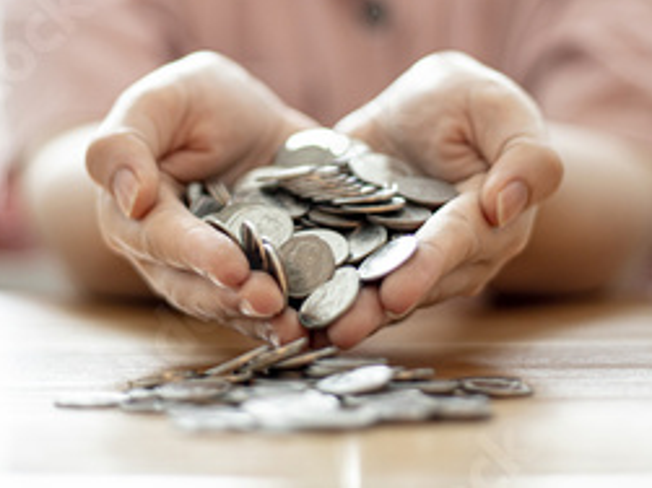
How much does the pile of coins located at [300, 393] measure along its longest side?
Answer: I'd guess 20 centimeters.
